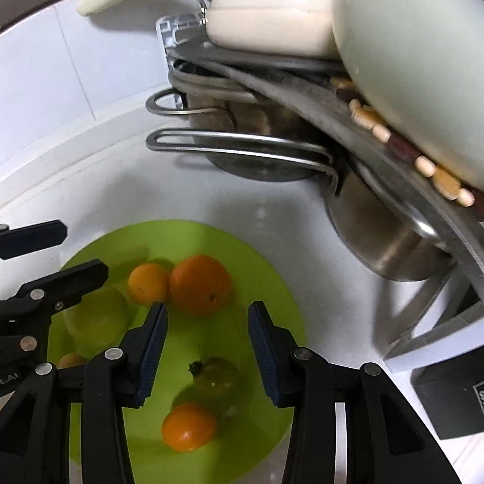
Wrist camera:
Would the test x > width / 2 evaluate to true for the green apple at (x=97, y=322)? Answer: no
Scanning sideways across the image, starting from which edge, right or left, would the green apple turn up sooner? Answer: left
